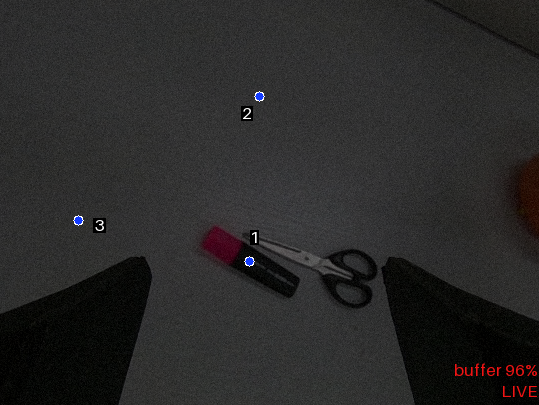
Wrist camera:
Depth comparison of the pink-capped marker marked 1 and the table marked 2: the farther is the table.
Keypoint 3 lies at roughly 35 centimetres from the camera.
